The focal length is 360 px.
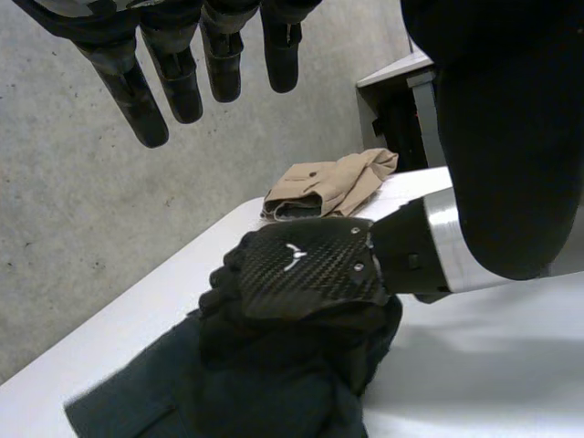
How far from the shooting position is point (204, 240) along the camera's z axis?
822mm

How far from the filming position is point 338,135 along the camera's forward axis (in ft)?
4.981

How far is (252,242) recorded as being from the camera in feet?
0.868

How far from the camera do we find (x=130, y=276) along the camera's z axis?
28.50 inches

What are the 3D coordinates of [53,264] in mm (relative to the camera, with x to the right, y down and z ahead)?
(-412, 73, 612)

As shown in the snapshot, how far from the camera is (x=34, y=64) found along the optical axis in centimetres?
61.2

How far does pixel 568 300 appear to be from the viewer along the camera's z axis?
1.027 feet

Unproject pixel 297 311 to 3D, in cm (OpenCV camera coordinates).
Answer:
(0.3, 5.5, 22.0)

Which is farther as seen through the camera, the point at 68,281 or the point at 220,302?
the point at 68,281

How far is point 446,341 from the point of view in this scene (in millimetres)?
318

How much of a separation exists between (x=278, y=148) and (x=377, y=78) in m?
0.805

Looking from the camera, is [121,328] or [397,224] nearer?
[397,224]

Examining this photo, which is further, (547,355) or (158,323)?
(158,323)

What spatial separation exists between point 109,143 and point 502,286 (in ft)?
2.329

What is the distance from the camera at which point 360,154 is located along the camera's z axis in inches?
27.16

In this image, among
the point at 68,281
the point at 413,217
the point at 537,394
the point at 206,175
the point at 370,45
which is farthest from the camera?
the point at 370,45

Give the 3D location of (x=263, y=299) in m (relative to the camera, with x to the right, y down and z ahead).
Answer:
(-0.019, 0.050, 0.229)

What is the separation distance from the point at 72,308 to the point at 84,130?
33.1cm

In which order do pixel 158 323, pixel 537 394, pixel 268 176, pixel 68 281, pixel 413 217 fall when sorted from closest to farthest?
pixel 413 217 → pixel 537 394 → pixel 158 323 → pixel 68 281 → pixel 268 176

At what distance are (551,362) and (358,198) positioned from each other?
0.398 meters

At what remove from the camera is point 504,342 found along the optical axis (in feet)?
0.975

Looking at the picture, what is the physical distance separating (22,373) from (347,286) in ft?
1.943

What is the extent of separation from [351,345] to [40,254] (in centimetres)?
58.9
